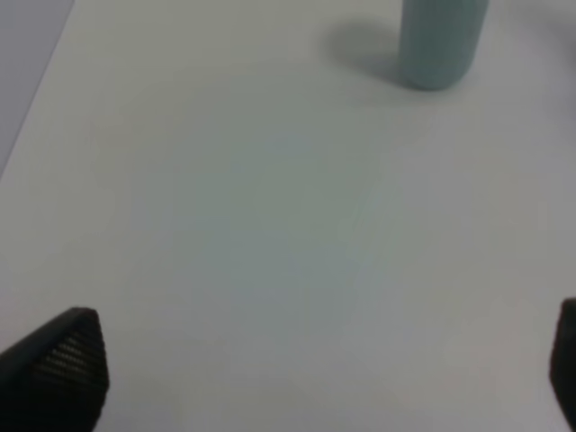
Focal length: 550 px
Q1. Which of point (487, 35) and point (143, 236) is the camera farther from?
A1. Of point (487, 35) and point (143, 236), the one farther from the camera is point (487, 35).

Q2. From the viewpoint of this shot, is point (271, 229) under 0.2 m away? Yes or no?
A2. No

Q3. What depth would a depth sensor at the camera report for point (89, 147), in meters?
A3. In this image, the depth of point (89, 147) is roughly 0.462 m.

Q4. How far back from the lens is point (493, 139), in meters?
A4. From the lens, point (493, 139) is about 0.426 m away.

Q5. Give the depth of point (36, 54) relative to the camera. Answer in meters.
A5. From the viewpoint of this photo, point (36, 54) is 0.519 m away.

